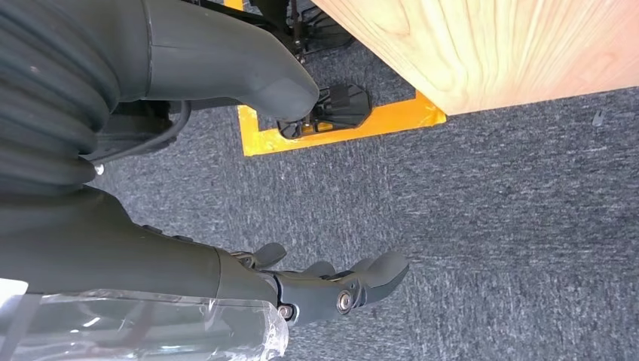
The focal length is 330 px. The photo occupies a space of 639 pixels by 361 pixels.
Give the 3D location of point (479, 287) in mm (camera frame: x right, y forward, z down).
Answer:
(332, 664, 212)

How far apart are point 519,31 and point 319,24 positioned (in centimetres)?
57.8

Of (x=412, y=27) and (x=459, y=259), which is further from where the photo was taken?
(x=459, y=259)

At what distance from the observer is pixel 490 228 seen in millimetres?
642

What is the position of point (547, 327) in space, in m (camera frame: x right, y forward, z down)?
(0.440, 0.617, 0.275)

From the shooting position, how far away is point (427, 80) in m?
0.347

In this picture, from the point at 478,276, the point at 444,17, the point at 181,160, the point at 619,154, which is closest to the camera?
the point at 444,17

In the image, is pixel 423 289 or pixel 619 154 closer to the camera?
pixel 619 154

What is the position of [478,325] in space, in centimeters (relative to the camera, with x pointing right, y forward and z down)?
(33.4, 67.4, 29.5)

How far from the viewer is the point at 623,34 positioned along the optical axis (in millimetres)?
258

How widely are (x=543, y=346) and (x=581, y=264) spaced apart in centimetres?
18.0

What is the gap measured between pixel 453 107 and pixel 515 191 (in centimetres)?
21.4

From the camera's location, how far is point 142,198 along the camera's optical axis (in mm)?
1121

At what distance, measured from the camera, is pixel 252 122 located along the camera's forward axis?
87.7 centimetres

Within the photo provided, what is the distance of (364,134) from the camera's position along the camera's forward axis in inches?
28.98

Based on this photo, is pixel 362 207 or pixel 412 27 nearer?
pixel 412 27

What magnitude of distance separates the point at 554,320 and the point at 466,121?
0.417m

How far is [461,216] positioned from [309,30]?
53.0cm

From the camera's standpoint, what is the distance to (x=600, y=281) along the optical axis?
572 millimetres

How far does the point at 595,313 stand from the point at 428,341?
316 millimetres

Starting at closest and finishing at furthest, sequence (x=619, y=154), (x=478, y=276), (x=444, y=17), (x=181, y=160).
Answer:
(x=444, y=17)
(x=619, y=154)
(x=478, y=276)
(x=181, y=160)

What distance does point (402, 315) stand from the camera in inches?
29.37

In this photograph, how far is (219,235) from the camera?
974mm
